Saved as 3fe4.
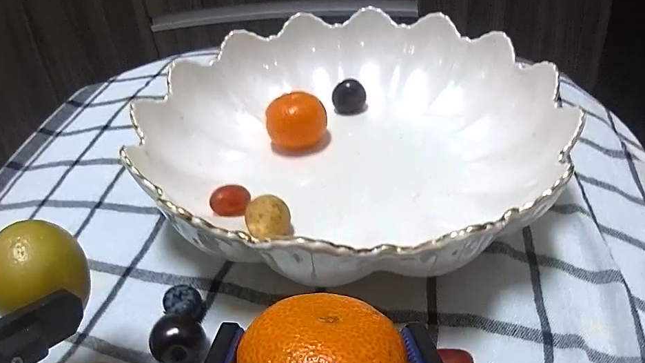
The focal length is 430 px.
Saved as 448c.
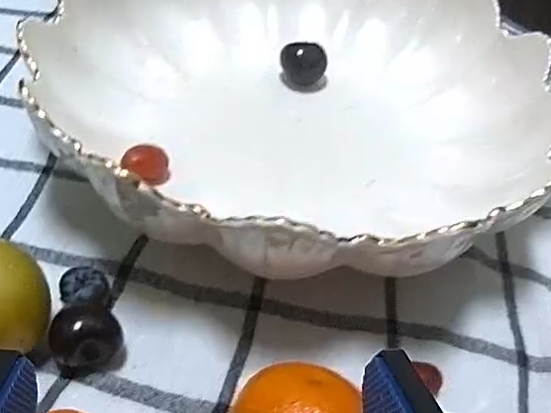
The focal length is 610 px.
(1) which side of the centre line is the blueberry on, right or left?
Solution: left
